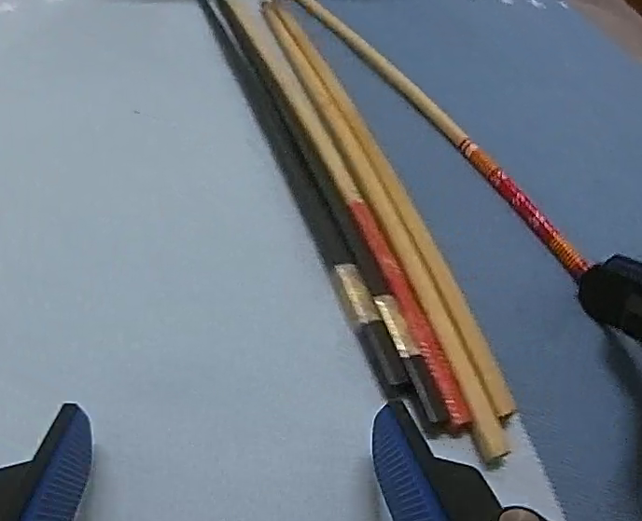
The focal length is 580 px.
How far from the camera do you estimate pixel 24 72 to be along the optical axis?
210 millimetres

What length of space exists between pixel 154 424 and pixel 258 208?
3.11 inches

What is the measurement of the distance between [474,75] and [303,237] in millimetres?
147

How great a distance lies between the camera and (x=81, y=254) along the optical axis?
0.516 ft

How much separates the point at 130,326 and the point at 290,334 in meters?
0.043

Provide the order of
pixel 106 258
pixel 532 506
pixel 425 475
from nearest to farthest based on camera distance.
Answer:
pixel 425 475 → pixel 532 506 → pixel 106 258

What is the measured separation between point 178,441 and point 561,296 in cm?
13.0

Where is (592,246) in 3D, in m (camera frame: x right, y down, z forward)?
(0.104, -0.005, 0.201)

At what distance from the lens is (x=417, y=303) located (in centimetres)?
16.4

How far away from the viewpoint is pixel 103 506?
0.374 feet

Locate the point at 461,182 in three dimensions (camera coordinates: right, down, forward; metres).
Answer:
(0.053, -0.029, 0.209)

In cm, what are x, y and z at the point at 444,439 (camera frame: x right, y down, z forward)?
(3.3, 4.6, 14.2)

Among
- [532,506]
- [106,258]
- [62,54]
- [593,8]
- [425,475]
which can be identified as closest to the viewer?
[425,475]

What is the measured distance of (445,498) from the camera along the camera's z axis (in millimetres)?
89

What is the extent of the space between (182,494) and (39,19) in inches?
9.32

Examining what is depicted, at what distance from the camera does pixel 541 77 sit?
0.280 meters

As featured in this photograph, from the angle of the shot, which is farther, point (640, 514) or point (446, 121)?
point (446, 121)

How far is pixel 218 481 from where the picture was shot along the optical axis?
0.407 ft

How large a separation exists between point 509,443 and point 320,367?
5.6 cm

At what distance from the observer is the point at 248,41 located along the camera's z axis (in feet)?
0.796

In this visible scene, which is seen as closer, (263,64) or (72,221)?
(72,221)

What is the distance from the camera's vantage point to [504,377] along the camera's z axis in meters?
0.157

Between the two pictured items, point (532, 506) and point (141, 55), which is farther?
point (141, 55)
